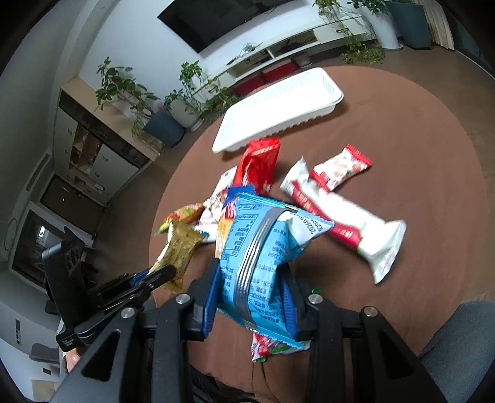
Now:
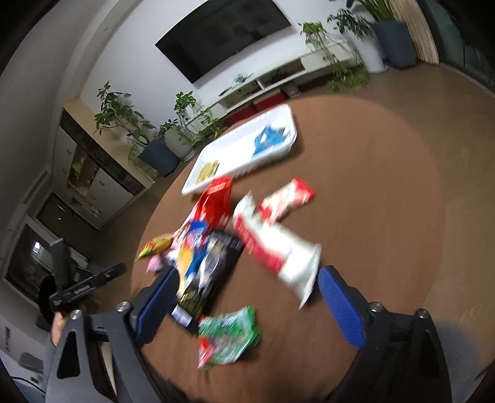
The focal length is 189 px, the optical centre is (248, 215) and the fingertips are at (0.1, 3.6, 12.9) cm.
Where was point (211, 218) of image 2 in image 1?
[255, 184]
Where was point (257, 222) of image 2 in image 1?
[313, 190]
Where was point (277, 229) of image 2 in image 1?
[340, 199]
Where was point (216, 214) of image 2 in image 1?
[260, 179]
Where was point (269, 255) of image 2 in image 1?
[341, 229]
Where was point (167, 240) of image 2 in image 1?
[194, 211]
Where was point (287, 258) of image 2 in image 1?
[361, 232]
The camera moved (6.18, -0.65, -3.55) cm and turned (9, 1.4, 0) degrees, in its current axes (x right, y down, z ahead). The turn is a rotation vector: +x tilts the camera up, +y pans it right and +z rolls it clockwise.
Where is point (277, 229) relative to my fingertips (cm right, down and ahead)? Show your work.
Match in image 1: (340, 199)
Lens distortion: too large to triangulate
Depth by eye ≈ 23.3 cm
Right of the camera = (x − centre x) × depth ÷ focal length = (277 − 248) × 23.3 ÷ 189 = 3.6 cm
Down from the camera = (y − centre y) × depth ÷ focal length = (229 − 215) × 23.3 ÷ 189 = 1.7 cm
Offset = (right, down, depth) − fingertips = (3.6, 1.7, 23.3) − (0.1, 3.6, 12.9) = (3.5, -1.9, 10.4) cm
Would the fingertips close on that exact spot? no
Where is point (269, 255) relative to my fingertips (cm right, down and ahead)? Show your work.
Match in image 1: (341, 229)
Lens distortion: too large to triangulate
Depth by eye ≈ 20.3 cm
Right of the camera ≈ 2.3 cm
Down from the camera ≈ 4.5 cm
Offset = (right, down, depth) − fingertips = (2.3, 4.5, 20.3) − (0.1, 3.6, 12.9) = (2.2, 0.9, 7.4) cm
Would the fingertips close on that exact spot? no
